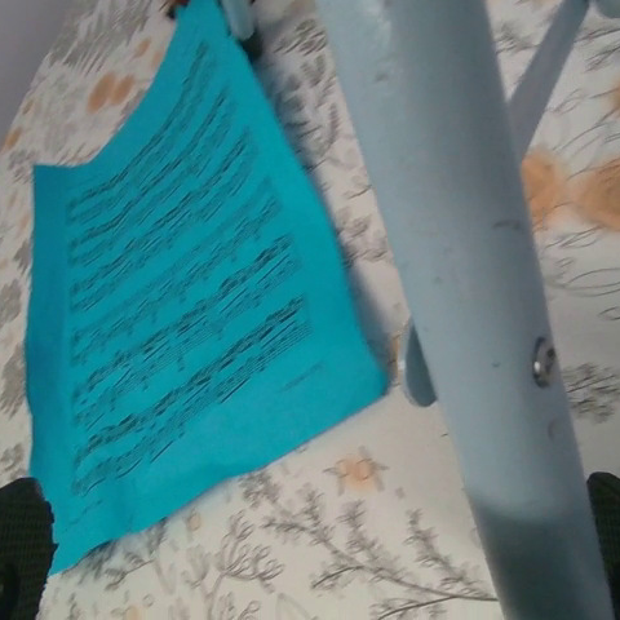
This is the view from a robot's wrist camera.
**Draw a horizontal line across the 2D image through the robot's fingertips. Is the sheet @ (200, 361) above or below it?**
above

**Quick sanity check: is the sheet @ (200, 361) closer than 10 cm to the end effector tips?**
no

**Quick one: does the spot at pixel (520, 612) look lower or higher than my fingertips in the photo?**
lower

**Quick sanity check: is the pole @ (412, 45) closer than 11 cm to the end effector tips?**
yes

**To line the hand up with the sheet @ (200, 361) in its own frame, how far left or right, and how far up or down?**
left by 5.8 cm and down by 6.3 cm

